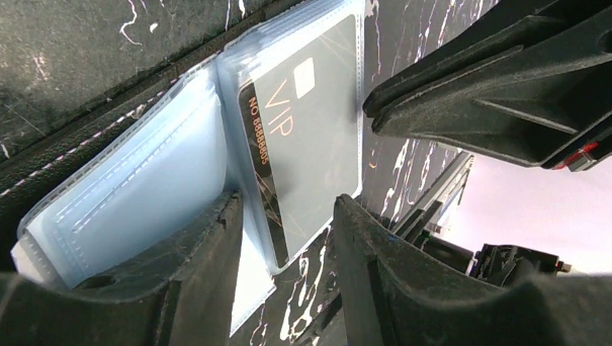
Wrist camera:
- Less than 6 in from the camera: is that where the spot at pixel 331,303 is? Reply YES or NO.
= NO
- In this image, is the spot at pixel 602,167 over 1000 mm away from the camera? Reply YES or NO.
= NO
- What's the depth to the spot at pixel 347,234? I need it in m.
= 0.114
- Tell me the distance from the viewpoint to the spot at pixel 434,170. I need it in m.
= 0.487
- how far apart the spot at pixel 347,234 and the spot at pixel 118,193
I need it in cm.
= 5.6
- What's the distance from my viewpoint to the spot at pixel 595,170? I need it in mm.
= 644
